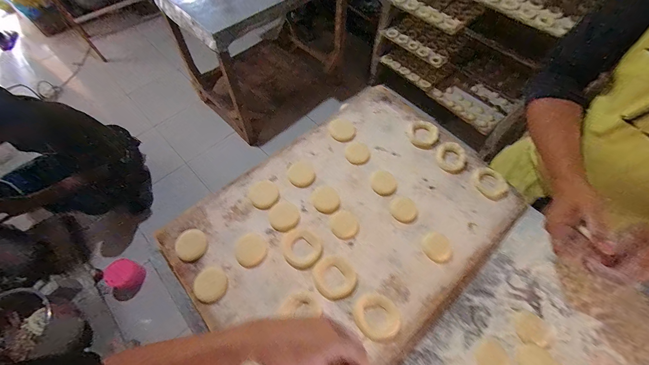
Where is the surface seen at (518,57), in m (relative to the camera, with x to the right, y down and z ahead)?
(1.119, -0.725, 1.582)

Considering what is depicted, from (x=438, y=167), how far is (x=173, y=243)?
0.546m

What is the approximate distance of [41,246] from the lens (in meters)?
1.156

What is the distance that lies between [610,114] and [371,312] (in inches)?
20.80

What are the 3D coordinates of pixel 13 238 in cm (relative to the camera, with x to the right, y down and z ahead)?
(-123.3, 22.3, 108.6)

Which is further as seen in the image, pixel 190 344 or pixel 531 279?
pixel 531 279

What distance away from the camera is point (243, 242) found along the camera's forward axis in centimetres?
50.2

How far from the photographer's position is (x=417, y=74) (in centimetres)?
172.6

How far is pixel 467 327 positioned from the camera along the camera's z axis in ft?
1.516

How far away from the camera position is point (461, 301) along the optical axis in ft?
1.584

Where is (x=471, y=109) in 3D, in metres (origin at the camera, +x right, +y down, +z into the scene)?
(0.875, -0.434, 1.631)

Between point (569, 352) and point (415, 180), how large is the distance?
0.371 metres

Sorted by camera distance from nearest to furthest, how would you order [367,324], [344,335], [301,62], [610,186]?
[344,335]
[367,324]
[610,186]
[301,62]

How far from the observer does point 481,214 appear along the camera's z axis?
0.540m

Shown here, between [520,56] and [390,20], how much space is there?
2.576 feet

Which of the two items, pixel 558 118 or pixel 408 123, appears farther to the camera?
pixel 408 123

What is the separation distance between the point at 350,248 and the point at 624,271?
1.278 feet

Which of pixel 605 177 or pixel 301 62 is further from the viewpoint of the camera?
pixel 301 62

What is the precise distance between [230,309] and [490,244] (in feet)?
1.566

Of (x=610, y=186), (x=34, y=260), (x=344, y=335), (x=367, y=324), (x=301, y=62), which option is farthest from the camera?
(x=301, y=62)

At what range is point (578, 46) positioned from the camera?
55.24 inches

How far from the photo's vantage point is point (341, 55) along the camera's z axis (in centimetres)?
206.3

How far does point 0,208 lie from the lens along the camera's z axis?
1031 mm
